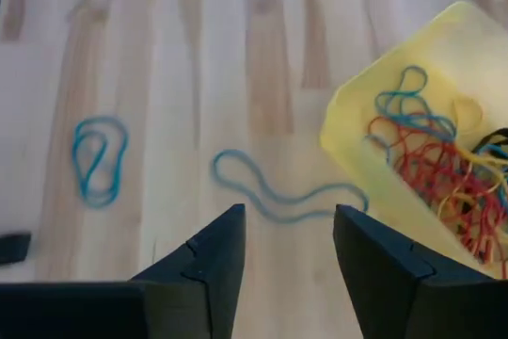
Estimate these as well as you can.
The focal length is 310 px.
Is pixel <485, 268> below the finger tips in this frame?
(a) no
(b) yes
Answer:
(b)
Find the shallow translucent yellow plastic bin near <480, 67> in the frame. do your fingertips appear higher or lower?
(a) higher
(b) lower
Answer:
(b)
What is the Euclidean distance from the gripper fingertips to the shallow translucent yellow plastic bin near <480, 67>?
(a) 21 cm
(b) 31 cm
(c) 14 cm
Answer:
(b)
